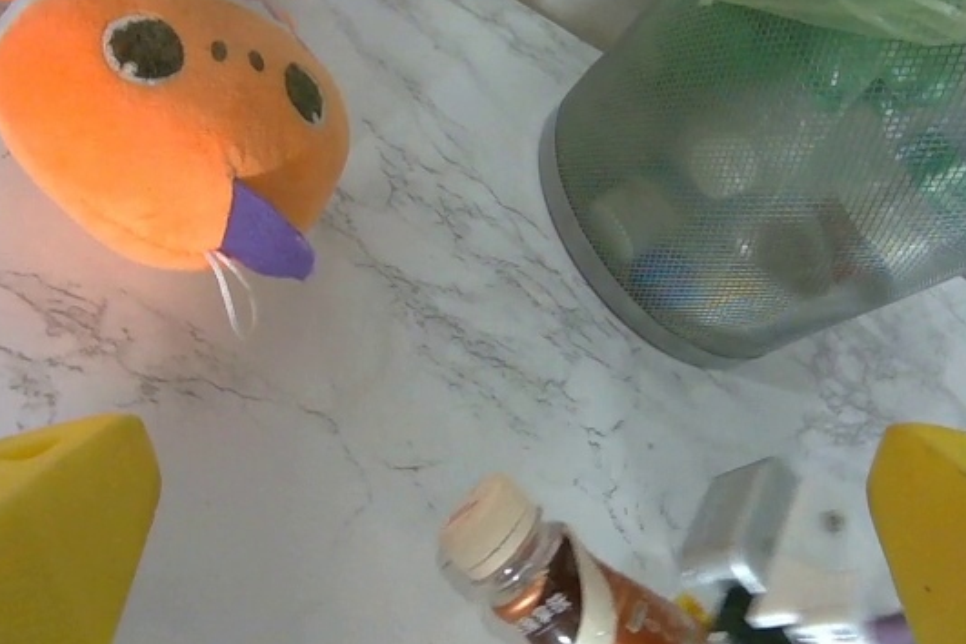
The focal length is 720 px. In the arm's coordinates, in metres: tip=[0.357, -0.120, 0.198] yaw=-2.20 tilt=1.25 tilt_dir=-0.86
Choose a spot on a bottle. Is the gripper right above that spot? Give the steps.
Bottle: at (553, 603)
Going straight down, the gripper lands at: (166, 632)
Error right in the image ≈ 0.106 m
Error up in the image ≈ 0.013 m
Image right, in the arm's axes = (cos(yaw), sin(yaw)) = (cos(-2.20), sin(-2.20)) = (-0.589, -0.808)
Image up, in the arm's axes = (-sin(yaw), cos(yaw)) = (0.808, -0.589)
Move = error right × image right + error up × image up = 0.106 × (-0.589, -0.808) + 0.013 × (0.808, -0.589) = (-0.052, -0.093) m
Target = tip + move = (0.357, -0.120) + (-0.052, -0.093) = (0.305, -0.213) m
Distance to move = √((-0.052)² + (-0.093)²) = 0.107 m
Lined up (within 0.02 m)? 0.107 ≥ 0.02, so no
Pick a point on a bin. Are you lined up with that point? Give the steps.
Bin: at (797, 164)
Going straight down, the gripper lands at: (166, 632)
Error right in the image ≈ 0.174 m
Error up in the image ≈ 0.180 m
Image right, in the arm's axes = (cos(yaw), sin(yaw)) = (cos(-2.20), sin(-2.20)) = (-0.589, -0.808)
Image up, in the arm's axes = (-sin(yaw), cos(yaw)) = (0.808, -0.589)
Move = error right × image right + error up × image up = 0.174 × (-0.589, -0.808) + 0.180 × (0.808, -0.589) = (0.043, -0.247) m
Target = tip + move = (0.357, -0.120) + (0.043, -0.247) = (0.400, -0.367) m
Distance to move = √(0.043² + (-0.247)²) = 0.251 m
Lined up (within 0.02 m)? 0.251 ≥ 0.02, so no
